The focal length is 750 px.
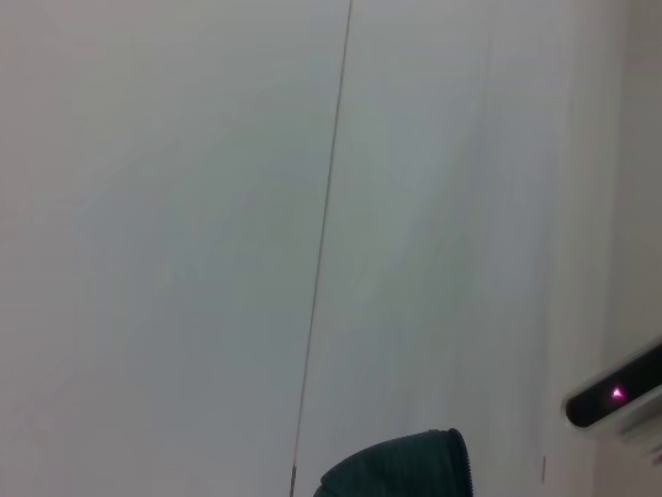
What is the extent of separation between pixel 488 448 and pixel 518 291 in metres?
0.245

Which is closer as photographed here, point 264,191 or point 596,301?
point 264,191

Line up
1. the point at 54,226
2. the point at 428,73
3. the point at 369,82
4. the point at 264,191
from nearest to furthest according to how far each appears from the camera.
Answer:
the point at 54,226 → the point at 264,191 → the point at 369,82 → the point at 428,73

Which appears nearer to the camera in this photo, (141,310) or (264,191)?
(141,310)

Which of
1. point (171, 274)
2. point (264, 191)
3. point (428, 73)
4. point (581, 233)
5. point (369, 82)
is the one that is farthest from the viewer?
point (581, 233)

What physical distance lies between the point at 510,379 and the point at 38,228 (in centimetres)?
85.0

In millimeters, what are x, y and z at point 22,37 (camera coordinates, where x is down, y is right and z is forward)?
(-126, -184, 447)

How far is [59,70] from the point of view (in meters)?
0.469

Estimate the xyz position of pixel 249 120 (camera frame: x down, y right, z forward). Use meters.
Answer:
(-0.107, -0.068, 0.623)

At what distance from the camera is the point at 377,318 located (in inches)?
31.65

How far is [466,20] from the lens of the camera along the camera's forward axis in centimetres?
98.8

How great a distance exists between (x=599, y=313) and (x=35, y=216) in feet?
4.395

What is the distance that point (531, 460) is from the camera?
1.229m

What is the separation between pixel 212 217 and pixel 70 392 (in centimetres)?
17.6

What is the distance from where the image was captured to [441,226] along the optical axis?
36.86 inches

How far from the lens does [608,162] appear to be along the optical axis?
1607 mm

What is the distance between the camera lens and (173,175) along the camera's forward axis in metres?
0.549

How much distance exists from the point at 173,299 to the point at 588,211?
1.126 metres

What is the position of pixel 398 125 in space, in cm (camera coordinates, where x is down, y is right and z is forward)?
(-13.7, 7.5, 83.9)

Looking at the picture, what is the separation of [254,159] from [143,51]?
0.454 feet

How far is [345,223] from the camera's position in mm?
749

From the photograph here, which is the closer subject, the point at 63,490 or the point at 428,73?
the point at 63,490

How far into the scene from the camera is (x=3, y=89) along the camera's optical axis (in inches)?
17.17
